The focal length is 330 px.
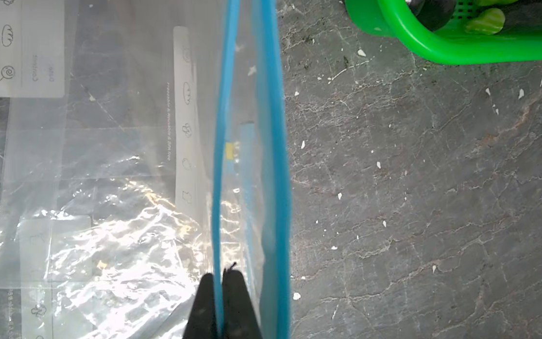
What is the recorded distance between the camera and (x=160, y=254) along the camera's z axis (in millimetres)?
282

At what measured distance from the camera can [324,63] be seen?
30.6 centimetres

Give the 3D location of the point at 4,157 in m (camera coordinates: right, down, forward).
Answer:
(-0.204, -0.007, 0.223)

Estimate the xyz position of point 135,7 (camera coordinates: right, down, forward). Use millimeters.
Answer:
(-110, -123, 237)

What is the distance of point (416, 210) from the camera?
37.2 cm

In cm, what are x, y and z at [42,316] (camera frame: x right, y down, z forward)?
(-18.3, 10.9, 25.6)

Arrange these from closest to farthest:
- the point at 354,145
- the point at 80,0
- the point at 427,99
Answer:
the point at 80,0
the point at 354,145
the point at 427,99

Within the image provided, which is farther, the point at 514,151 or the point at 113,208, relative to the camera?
the point at 514,151

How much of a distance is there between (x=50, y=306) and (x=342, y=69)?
0.316 metres

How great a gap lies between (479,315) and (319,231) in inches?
8.66

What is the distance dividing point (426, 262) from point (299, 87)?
22.2 centimetres

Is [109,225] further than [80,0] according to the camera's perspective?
Yes

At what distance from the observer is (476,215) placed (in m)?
0.402

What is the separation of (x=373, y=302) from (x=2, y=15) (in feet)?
1.347

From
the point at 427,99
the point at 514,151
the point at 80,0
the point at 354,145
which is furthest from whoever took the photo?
the point at 514,151

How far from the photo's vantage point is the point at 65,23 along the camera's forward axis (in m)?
0.220

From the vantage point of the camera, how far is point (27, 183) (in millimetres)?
233

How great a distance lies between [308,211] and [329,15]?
0.174 m

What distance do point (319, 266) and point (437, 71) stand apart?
0.220 m

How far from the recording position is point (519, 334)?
452 millimetres

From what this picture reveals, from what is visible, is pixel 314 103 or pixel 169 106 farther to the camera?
pixel 314 103

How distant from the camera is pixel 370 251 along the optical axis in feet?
1.177

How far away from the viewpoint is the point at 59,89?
8.97 inches
